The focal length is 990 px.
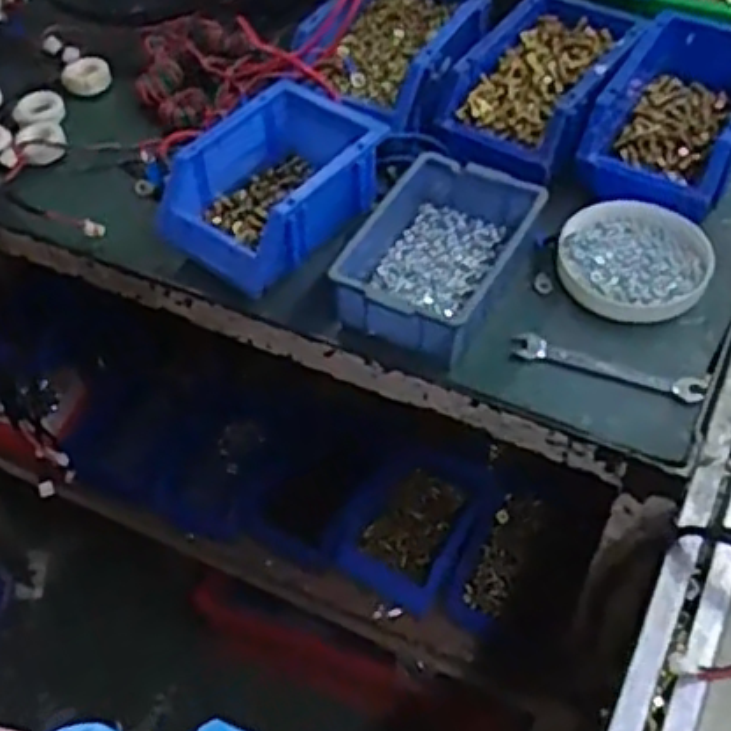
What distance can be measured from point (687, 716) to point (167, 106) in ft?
2.051

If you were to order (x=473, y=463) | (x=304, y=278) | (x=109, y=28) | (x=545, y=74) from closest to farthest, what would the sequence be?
(x=304, y=278)
(x=545, y=74)
(x=109, y=28)
(x=473, y=463)

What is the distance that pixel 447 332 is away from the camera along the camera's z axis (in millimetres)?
647

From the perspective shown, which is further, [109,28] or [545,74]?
[109,28]

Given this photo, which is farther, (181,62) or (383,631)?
(383,631)

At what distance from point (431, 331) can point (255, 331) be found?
0.143 meters

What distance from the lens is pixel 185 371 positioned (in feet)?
3.621

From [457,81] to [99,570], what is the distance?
0.973 metres

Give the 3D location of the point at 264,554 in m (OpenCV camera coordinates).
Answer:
(-0.106, 0.197, 1.024)

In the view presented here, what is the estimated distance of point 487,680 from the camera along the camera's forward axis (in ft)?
3.174

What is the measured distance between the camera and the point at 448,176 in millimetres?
750

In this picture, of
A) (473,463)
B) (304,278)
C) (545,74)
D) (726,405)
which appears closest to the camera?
(726,405)

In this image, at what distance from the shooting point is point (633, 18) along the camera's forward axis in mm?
833

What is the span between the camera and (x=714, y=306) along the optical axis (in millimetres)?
712

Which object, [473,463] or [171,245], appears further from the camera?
[473,463]

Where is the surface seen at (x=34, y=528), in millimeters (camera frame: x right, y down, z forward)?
(-484, 238, 1405)

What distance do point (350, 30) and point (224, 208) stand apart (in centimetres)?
22.0

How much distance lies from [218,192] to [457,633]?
0.499 meters

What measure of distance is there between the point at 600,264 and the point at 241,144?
28.5cm

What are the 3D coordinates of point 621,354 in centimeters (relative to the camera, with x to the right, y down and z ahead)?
(17.3, -0.8, 68.7)

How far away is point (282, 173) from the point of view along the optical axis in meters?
0.804

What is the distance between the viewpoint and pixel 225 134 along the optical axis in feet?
2.448

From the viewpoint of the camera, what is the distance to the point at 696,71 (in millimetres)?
831
